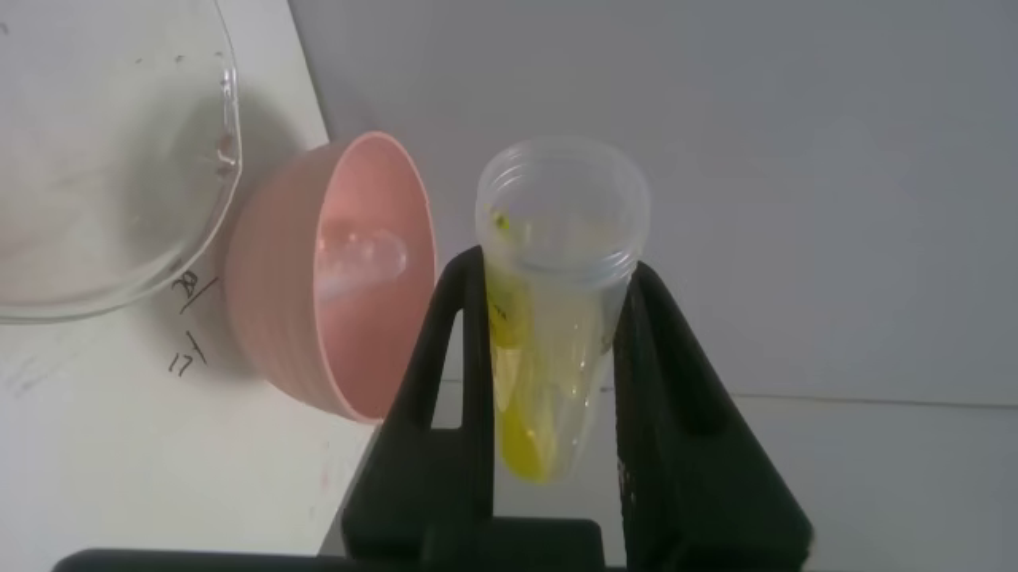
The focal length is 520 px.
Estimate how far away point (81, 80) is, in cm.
17.9
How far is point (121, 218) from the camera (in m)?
0.195
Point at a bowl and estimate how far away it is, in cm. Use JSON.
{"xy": [352, 375], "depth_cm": 29.0}
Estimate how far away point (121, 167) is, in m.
0.194
